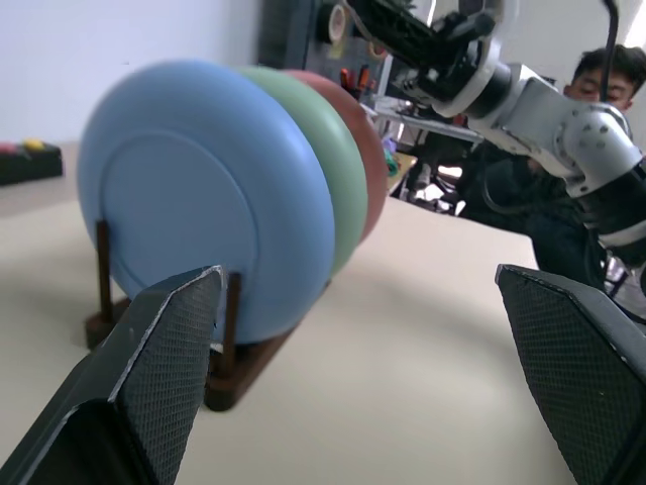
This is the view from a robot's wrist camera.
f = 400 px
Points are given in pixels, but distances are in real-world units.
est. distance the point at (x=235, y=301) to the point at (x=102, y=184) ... 10.4 centimeters
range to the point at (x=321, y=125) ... 26.3 centimeters
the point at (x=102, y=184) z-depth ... 23.0 centimeters
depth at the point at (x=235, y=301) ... 22.7 centimeters
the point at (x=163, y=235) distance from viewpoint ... 23.2 centimeters
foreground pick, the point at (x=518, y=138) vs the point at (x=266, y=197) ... The point at (x=266, y=197)
